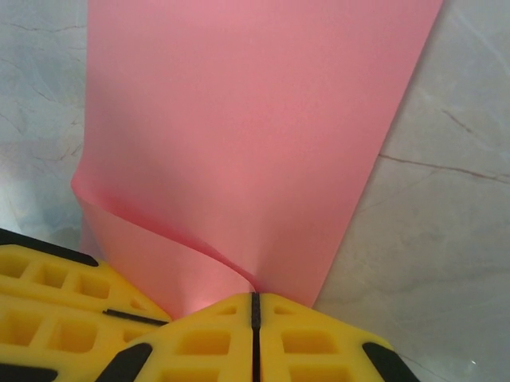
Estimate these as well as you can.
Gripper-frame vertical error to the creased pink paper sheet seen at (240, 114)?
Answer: 5.4 cm up.
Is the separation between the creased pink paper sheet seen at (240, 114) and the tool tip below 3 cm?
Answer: No.
